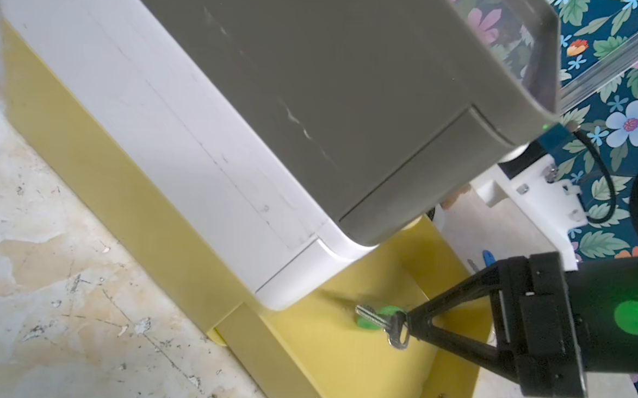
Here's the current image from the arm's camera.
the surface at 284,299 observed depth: 171 millimeters.
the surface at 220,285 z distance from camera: 192 millimeters.
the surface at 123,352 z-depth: 204 millimeters.
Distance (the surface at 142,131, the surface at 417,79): 125 millimeters.
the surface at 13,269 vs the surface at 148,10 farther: The surface at 13,269.
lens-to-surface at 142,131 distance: 165 millimeters.
